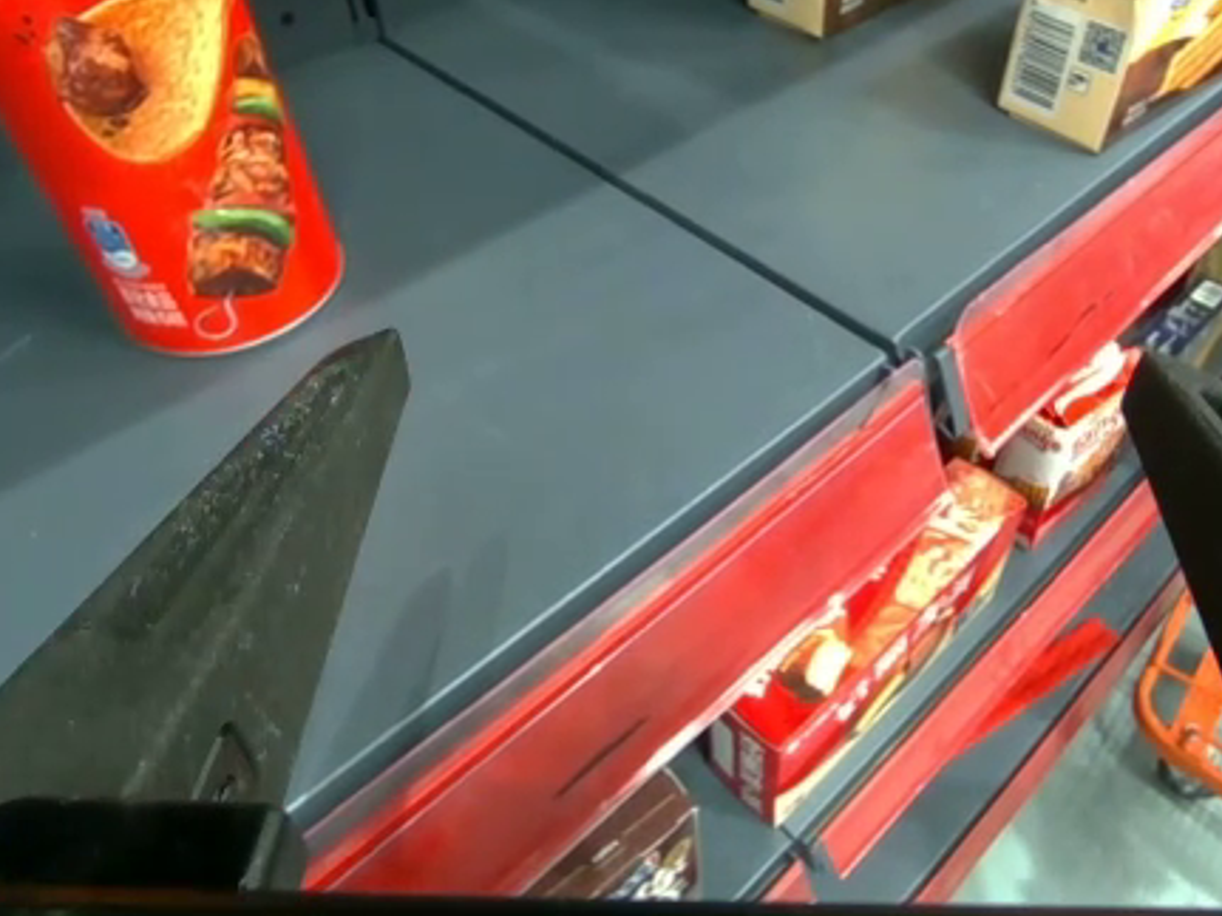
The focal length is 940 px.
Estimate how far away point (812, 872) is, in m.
0.574
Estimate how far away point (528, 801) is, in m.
0.203
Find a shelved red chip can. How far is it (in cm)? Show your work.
Location: (89, 1)
Edges: (22, 147), (262, 46)
Span in the image = √((262 - 22)² + (147 - 46)²) = 260 px
Physical span ≈ 6.1 cm
Depth = focal length · physical span / span in the image = 940 · 6.1 / 260 = 22.1 cm
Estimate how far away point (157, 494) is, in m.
0.232
